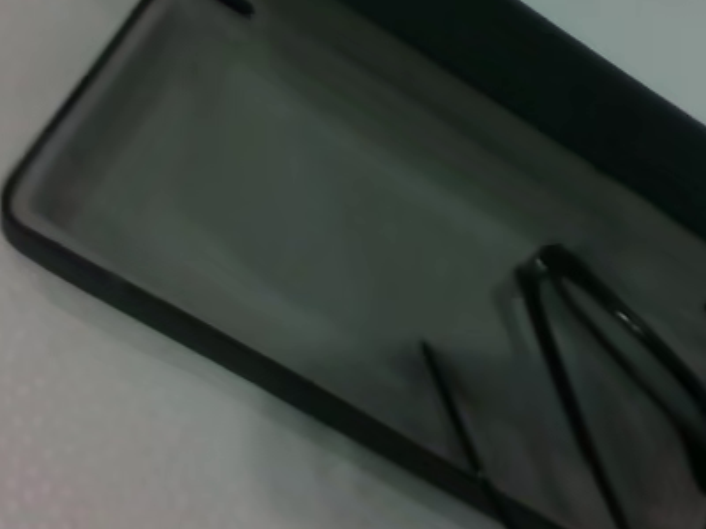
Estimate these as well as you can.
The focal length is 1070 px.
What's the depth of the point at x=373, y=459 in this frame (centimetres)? It's roughly 22.6 centimetres from the lens.
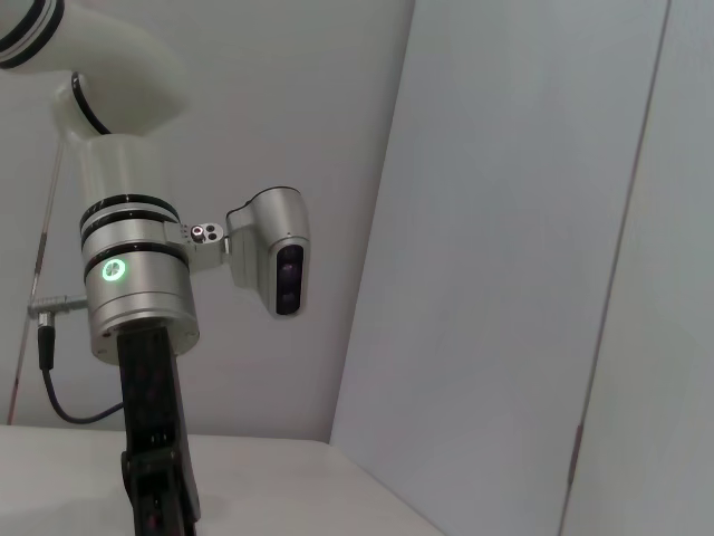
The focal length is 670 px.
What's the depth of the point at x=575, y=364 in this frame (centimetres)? It's roughly 54.0 centimetres from the lens.
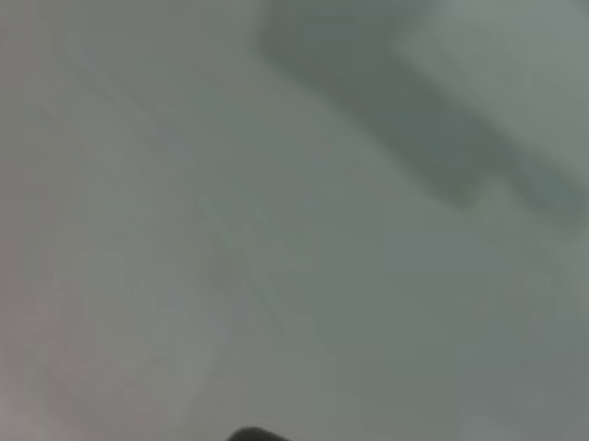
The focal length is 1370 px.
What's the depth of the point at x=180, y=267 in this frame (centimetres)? It's roughly 26.7 centimetres from the lens.
